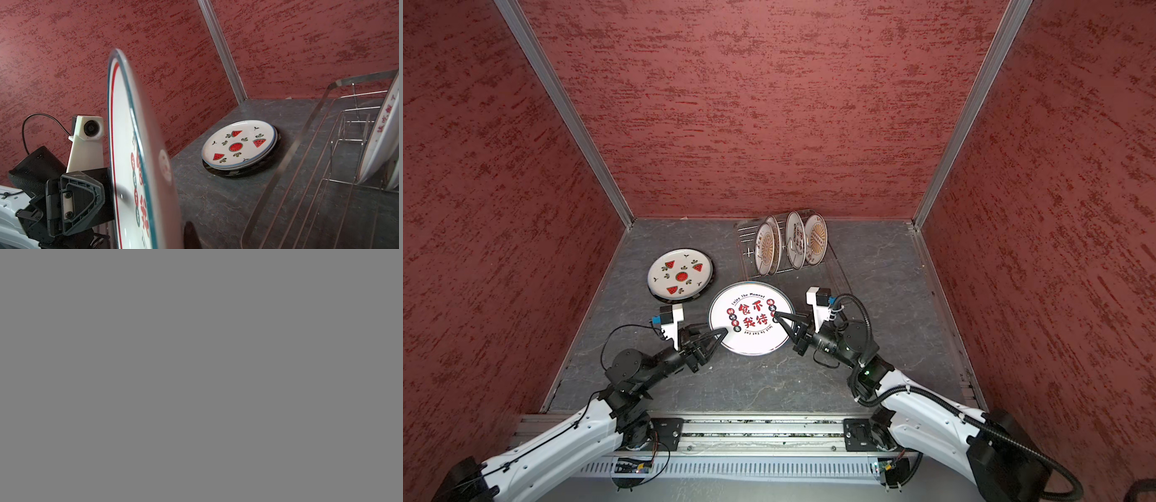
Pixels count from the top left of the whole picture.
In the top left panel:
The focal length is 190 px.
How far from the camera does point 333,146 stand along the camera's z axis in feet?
1.455

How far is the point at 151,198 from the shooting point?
6.3 cm

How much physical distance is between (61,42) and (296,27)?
725mm

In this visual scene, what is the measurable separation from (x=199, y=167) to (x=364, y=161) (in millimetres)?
390

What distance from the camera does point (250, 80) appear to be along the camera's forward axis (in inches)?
33.53

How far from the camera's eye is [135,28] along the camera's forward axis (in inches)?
26.32

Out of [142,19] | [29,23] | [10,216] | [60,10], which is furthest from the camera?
[142,19]

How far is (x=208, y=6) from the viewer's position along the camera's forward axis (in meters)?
0.783

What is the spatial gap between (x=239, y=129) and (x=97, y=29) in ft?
1.895

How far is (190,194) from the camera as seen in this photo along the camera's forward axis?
505mm

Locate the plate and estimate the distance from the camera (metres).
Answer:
(142, 139), 0.071 metres

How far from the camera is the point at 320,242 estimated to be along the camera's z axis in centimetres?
29.6

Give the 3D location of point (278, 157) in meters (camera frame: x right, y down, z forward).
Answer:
(0.189, 0.077, 0.484)

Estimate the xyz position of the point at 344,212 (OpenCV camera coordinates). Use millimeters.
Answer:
(222, 128, 319)

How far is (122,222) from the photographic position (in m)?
0.179

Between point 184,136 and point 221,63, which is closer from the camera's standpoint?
point 184,136

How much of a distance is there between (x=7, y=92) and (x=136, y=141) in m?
0.707

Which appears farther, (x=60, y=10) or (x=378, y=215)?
(x=60, y=10)
